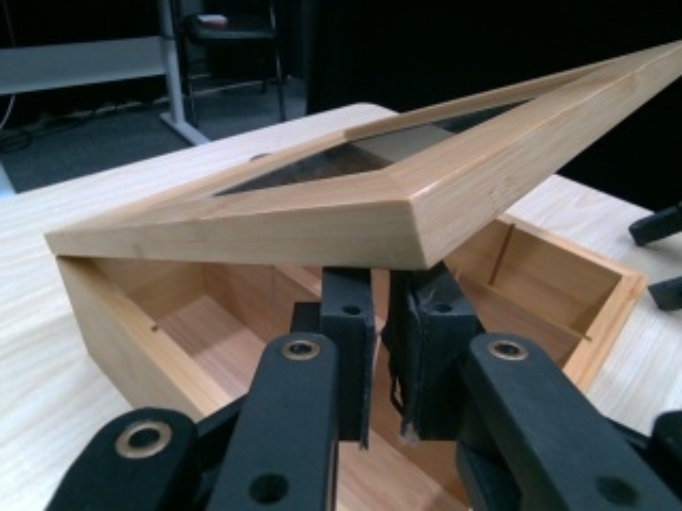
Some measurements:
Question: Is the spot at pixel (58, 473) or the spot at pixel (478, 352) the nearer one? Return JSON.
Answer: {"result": "spot at pixel (478, 352)"}

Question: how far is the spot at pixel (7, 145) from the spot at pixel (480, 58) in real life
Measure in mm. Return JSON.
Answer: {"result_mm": 1781}

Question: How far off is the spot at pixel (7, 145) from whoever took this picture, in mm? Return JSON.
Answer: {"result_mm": 1786}

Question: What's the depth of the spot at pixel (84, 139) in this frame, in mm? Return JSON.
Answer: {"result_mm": 1900}

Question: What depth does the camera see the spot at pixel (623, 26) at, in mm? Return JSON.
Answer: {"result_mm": 811}

